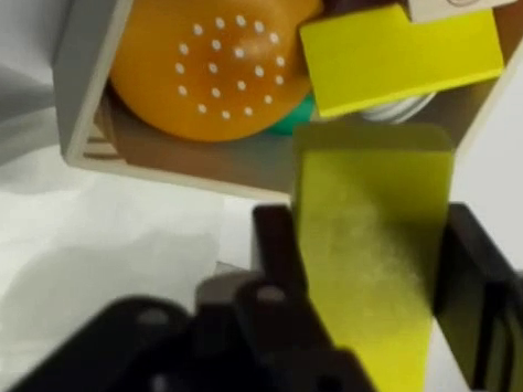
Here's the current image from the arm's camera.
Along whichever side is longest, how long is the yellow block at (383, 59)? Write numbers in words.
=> Fifty-nine millimetres
